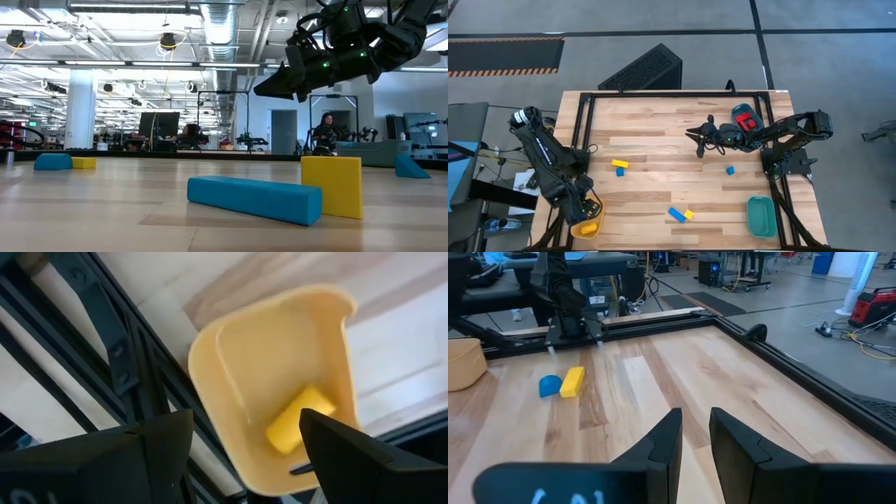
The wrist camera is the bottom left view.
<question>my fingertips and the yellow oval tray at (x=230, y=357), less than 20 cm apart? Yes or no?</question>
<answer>Yes</answer>
